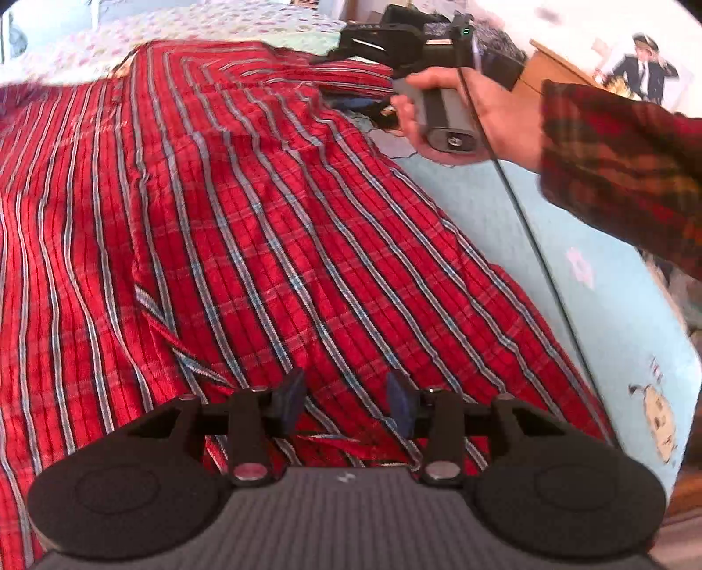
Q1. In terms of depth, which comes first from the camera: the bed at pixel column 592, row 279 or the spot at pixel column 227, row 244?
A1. spot at pixel column 227, row 244

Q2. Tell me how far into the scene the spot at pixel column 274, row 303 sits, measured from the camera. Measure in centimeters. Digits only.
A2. 17

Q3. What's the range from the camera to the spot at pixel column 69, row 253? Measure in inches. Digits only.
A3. 6

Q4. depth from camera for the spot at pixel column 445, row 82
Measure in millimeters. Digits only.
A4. 213

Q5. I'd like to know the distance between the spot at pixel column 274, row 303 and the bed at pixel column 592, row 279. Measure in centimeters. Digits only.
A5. 35

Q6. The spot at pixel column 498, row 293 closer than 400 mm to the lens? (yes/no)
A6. yes

